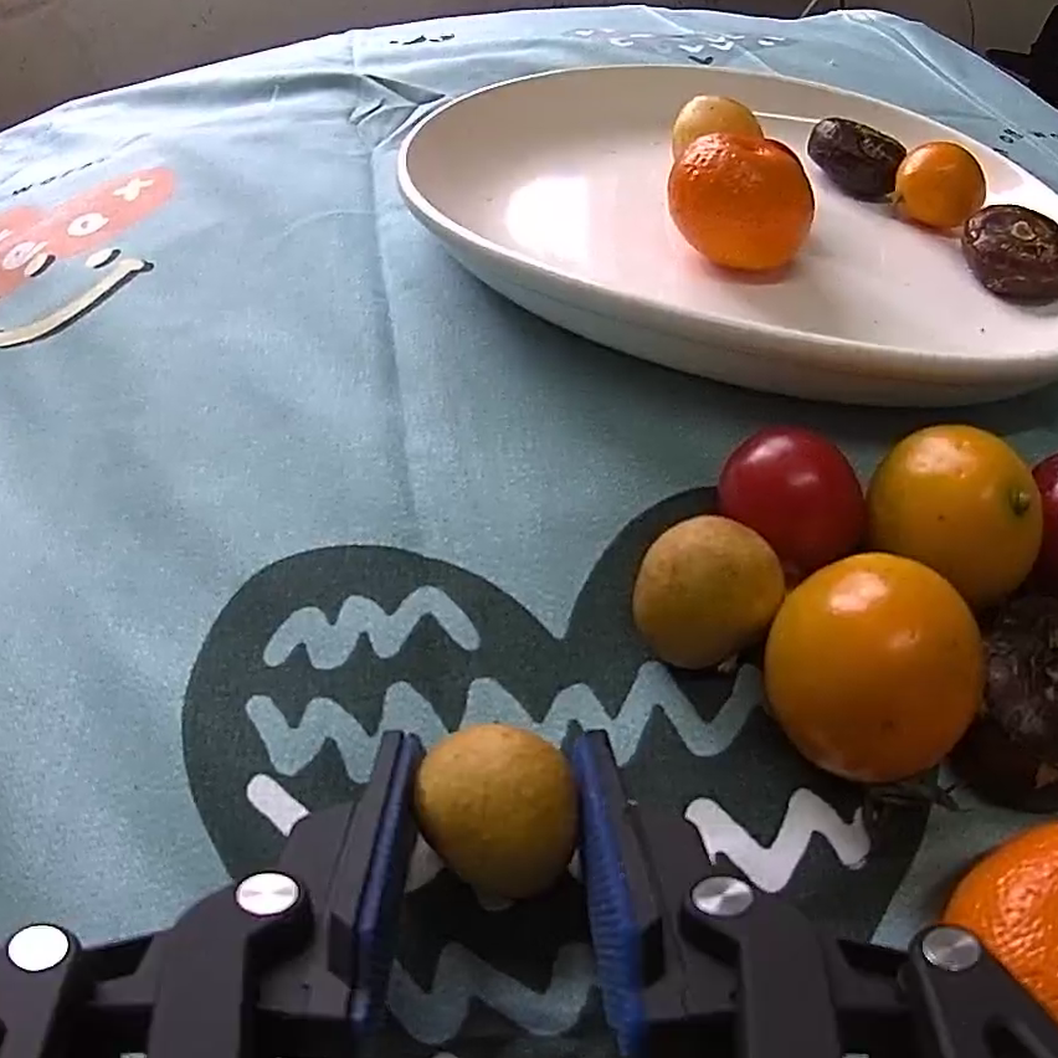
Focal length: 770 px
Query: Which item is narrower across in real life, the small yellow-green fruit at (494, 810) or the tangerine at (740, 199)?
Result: the small yellow-green fruit
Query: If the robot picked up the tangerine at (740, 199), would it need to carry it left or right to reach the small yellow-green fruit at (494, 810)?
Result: left
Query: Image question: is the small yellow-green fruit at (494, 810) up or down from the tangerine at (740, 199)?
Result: down
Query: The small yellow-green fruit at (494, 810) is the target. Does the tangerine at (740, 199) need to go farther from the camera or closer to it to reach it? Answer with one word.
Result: closer
